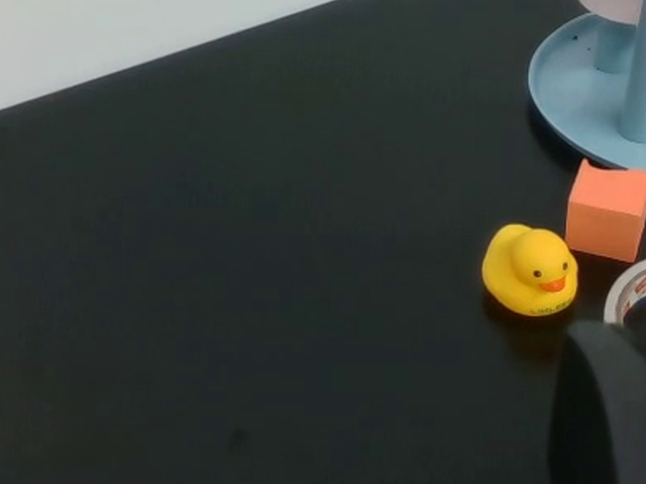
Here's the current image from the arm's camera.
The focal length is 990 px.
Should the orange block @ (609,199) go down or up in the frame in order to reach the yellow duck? down
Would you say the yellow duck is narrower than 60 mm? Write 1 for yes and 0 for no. 1
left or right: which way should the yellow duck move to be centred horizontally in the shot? left
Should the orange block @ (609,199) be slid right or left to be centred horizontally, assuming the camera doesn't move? left
